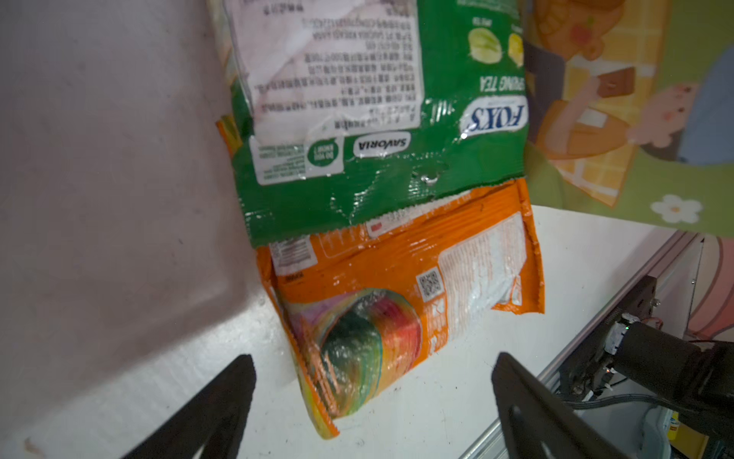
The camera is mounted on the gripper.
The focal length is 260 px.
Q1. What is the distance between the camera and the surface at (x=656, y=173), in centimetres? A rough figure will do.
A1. 10 centimetres from the camera.

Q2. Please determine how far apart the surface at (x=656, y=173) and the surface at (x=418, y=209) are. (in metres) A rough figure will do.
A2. Somewhere around 0.09 metres.

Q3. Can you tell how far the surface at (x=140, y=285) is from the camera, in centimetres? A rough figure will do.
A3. The surface at (x=140, y=285) sits about 10 centimetres away.

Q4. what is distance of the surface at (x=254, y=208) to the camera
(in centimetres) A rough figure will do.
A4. Estimated at 8 centimetres.

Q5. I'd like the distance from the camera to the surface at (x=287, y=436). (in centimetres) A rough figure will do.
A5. Its depth is about 14 centimetres.

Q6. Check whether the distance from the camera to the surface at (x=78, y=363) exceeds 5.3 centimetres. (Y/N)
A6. Y

